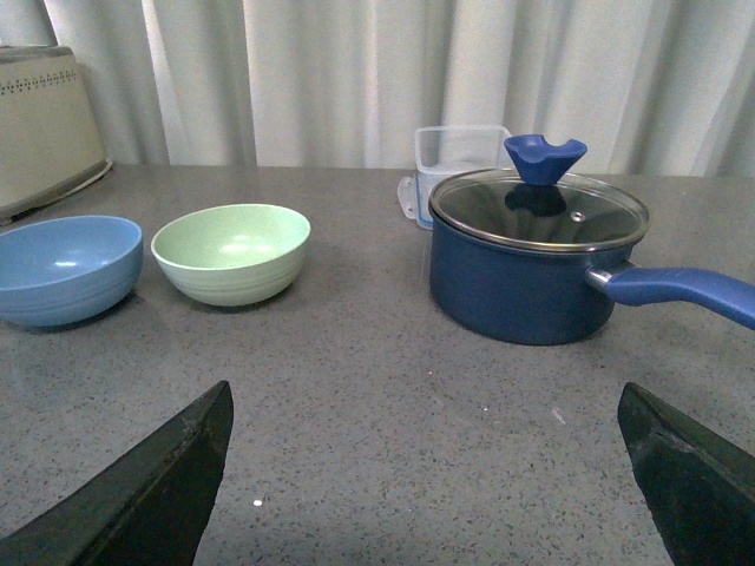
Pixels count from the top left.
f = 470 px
If this photo were printed on thin paper and viewed from the printed side, on which side would the blue bowl at x=77, y=282 be: left or right?
left
Is a right pan the correct fix for the green bowl at x=234, y=254 being off-centre?
no
Would the blue bowl at x=77, y=282 be on the left or right hand side of a person facing the camera head-on?
right
